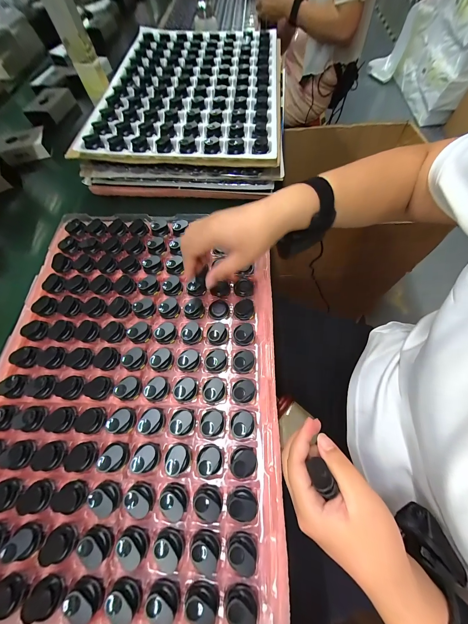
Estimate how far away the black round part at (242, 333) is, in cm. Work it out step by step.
Edge pixels: (244, 323), (244, 346)
True size ~ 3.1 cm
Apparent size = 346 - 323 = 23 px
Focal length ~ 230 px
Distance from the camera = focal length * true size / apparent size = 230 * 3.1 / 23 = 31.0 cm
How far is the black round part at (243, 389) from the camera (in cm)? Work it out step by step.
Edge pixels: (243, 379), (243, 403)
True size ~ 3.0 cm
Apparent size = 403 - 379 = 24 px
Distance from the camera = focal length * true size / apparent size = 230 * 3.0 / 24 = 28.8 cm
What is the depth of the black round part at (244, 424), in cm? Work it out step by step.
Edge pixels: (242, 410), (242, 438)
True size ~ 3.2 cm
Apparent size = 438 - 410 = 28 px
Distance from the camera = focal length * true size / apparent size = 230 * 3.2 / 28 = 26.3 cm
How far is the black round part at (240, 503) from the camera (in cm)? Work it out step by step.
Edge pixels: (242, 487), (242, 522)
True size ~ 3.6 cm
Apparent size = 522 - 487 = 35 px
Distance from the camera = focal length * true size / apparent size = 230 * 3.6 / 35 = 23.7 cm
